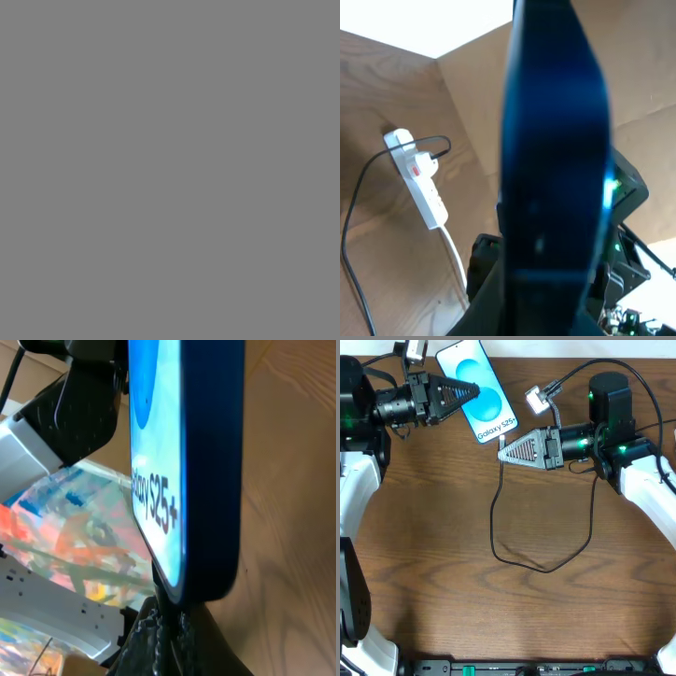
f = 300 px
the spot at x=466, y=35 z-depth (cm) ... 89
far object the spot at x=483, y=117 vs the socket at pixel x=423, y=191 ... spot at x=483, y=117
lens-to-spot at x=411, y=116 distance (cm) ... 73
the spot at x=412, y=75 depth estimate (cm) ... 80
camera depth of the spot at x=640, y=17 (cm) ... 80
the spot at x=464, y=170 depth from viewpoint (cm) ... 89
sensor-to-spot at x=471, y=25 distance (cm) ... 83
